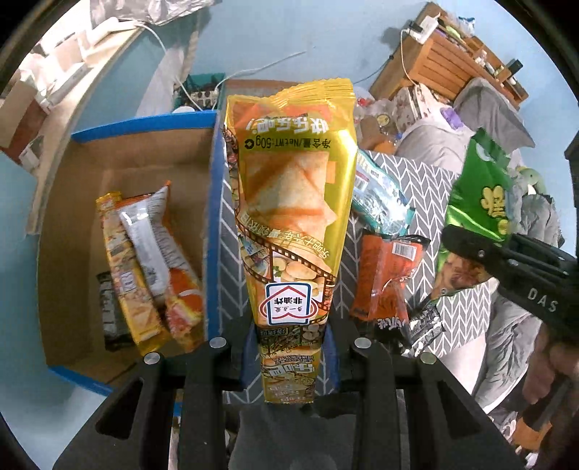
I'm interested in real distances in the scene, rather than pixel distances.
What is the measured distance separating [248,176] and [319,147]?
0.076 feet

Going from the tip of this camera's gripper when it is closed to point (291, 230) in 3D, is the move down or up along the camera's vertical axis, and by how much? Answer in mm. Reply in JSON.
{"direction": "up", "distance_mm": 39}

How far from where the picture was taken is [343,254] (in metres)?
0.312

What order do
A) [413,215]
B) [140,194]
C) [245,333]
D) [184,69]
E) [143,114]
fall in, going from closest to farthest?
[245,333], [140,194], [413,215], [143,114], [184,69]

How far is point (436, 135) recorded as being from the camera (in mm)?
777

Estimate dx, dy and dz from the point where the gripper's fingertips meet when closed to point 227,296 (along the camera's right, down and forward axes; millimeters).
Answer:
(-78, 34, 143)

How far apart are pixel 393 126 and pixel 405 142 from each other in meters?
0.144

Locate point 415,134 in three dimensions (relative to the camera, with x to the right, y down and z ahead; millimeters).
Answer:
(622, -534, 862)

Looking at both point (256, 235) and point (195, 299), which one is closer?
point (256, 235)

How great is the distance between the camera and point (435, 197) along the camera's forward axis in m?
0.370

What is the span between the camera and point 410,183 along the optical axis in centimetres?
36.1

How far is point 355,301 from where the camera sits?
28.5 centimetres

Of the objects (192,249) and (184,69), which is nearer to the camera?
(192,249)

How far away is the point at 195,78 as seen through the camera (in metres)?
0.977

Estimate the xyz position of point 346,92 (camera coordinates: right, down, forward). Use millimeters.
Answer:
(20, -52, 62)

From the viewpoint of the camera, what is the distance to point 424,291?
1.073ft

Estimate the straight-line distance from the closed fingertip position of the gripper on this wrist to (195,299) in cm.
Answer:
11.1

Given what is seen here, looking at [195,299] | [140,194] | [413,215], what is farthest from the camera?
[413,215]

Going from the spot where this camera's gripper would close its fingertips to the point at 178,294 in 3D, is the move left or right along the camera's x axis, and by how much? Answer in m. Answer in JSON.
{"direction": "left", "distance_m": 0.108}

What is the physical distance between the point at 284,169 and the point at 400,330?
258 millimetres

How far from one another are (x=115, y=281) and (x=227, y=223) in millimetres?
166

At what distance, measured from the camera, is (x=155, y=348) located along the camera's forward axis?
0.655 feet

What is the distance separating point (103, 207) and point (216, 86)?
118.7 centimetres

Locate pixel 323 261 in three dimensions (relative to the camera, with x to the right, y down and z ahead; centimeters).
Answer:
(1.2, 0.6, 7.7)

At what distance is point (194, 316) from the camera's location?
0.185 metres

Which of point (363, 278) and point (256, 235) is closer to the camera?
point (256, 235)
